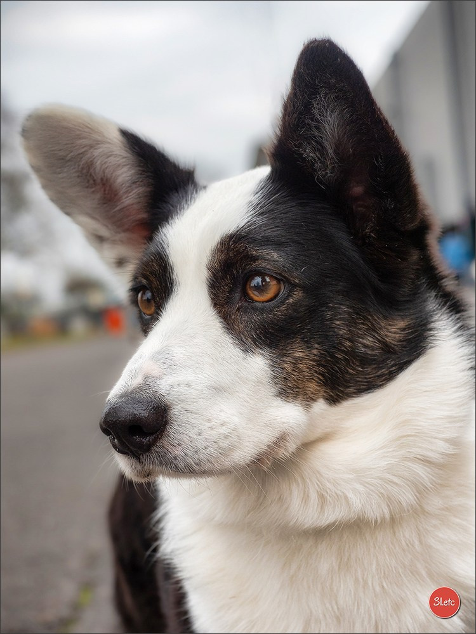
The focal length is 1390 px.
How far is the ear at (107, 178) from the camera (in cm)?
75.0
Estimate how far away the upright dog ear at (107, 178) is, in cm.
75.0
